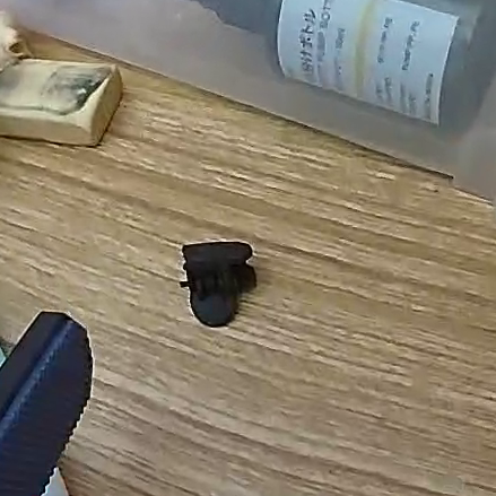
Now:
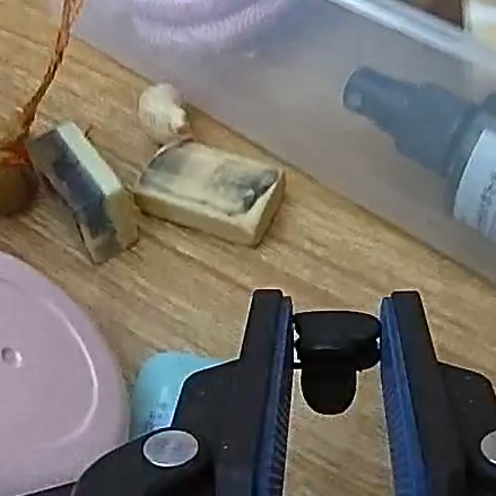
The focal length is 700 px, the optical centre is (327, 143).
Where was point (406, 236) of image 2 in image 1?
[246, 109]
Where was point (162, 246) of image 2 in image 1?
[9, 163]
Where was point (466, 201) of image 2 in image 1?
[288, 51]
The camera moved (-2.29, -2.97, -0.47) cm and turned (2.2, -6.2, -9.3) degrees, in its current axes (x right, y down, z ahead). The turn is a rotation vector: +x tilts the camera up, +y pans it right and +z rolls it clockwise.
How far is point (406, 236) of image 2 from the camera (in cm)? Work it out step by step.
Same point in image 1: (246, 109)
Lens distortion: small
Corrected for the turn = (246, 109) rotated by (-2.2, 6.2, 9.3) degrees = (326, 130)
Parallax in y = 130 - 236 = -106 px
Pixels from centre = 130 - 143 = -13 px
Depth = (focal length × move down - pixels from centre × move ahead) / parallax = (700 × (-2.97) - (-13) × (-0.47)) / (-106) = (-2079 - 6.11) / (-106) = -2085.11 / (-106) = 19.7 cm
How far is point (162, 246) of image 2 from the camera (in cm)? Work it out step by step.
Same point in image 1: (9, 163)
Lens distortion: too large to triangulate
Depth by eye ≈ 19.4 cm
